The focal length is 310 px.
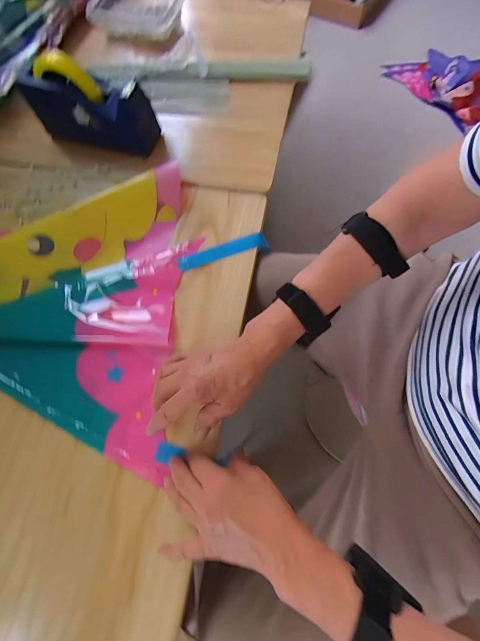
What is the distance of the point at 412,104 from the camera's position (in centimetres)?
115.1

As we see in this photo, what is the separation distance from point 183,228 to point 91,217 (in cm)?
13.9

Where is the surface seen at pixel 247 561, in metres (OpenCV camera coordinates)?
(0.007, 0.225, 0.287)

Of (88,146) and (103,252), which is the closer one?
(103,252)

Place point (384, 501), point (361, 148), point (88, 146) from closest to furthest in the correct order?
1. point (384, 501)
2. point (88, 146)
3. point (361, 148)

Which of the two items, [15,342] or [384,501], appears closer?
[384,501]

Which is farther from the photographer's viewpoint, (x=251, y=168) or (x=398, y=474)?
(x=251, y=168)

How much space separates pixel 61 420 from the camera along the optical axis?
0.408 m

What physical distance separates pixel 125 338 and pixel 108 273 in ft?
0.357

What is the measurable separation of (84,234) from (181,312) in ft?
0.643

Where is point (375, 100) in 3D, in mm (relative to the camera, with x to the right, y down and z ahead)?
(526, -853, 1196)

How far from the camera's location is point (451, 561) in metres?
0.320

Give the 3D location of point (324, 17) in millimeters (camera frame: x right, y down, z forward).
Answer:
(323, -1160, 1178)

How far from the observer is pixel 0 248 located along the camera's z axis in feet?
1.499

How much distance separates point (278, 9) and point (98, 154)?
50.0cm

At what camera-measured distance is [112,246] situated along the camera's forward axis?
489 millimetres

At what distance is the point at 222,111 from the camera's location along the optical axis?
0.551 metres

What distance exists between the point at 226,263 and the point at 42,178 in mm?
382

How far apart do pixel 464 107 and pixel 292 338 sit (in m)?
1.338

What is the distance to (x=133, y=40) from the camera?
624 mm

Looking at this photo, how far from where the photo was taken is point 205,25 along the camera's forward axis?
63.2cm

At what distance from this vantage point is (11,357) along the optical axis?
432 mm

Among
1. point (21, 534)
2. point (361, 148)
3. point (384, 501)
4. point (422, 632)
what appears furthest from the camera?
point (361, 148)
